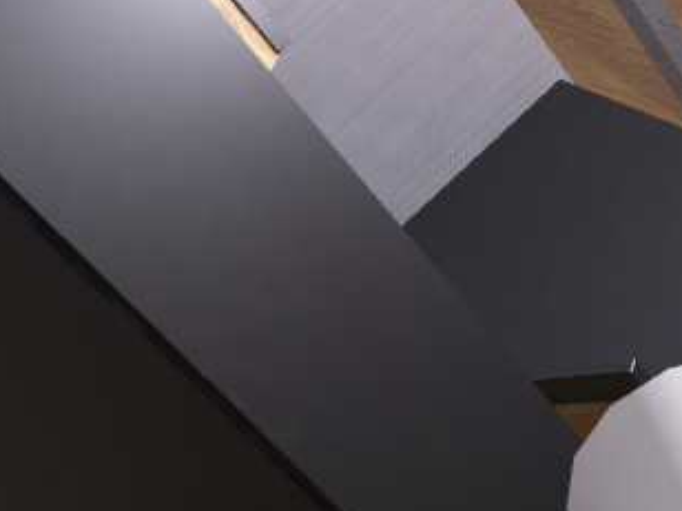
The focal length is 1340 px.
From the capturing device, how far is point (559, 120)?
154.9 centimetres

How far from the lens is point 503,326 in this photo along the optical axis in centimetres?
133.7

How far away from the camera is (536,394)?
2.636 feet

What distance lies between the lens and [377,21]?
1513 millimetres

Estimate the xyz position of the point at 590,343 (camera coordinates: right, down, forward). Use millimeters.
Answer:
(230, 81, 1235)

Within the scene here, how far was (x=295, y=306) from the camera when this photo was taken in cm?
67.4

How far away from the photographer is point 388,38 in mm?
1524

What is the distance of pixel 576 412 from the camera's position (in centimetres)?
96.8

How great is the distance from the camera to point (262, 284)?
2.168 feet

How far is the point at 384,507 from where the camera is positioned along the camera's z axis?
0.699 meters
